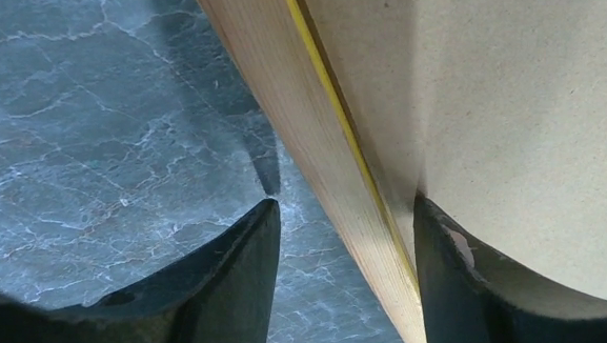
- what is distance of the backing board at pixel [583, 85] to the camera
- 11.6 centimetres.
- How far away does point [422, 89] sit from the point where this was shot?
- 11.8 centimetres.
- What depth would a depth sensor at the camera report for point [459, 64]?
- 11.2 centimetres.
